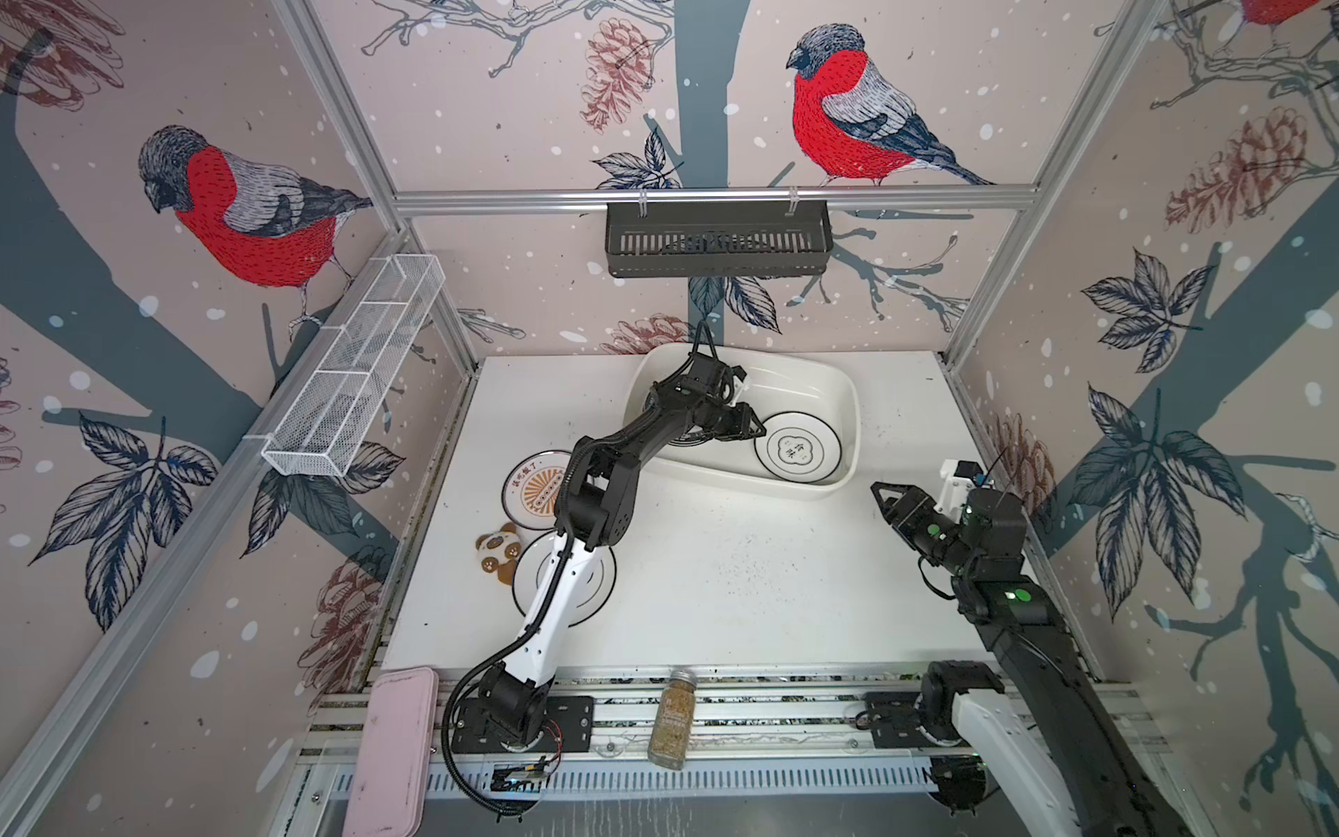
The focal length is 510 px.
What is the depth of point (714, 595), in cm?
87.8
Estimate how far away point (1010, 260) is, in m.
1.031
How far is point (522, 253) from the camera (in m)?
1.062
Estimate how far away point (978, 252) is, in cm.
105.8
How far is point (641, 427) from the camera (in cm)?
73.7
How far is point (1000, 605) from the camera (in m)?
0.558
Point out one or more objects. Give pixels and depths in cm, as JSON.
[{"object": "white plastic bin", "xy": [773, 377], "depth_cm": 114.8}]
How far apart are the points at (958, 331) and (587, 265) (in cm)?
88.5
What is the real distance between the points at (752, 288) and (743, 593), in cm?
64.6
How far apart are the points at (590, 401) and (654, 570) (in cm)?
43.0
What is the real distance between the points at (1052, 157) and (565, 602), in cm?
107.9
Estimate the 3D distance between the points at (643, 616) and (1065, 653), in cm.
57.1
